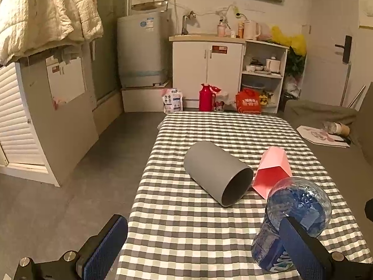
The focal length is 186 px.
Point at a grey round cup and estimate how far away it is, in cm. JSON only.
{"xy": [218, 172], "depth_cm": 26.2}
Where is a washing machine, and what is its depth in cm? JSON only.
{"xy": [142, 48], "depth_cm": 148.8}
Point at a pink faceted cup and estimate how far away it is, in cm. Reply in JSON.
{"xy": [272, 171], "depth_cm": 28.5}
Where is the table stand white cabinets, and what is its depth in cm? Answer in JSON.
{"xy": [207, 66], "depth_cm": 170.6}
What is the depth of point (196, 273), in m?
0.200
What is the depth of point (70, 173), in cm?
106.2
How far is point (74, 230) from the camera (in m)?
0.739
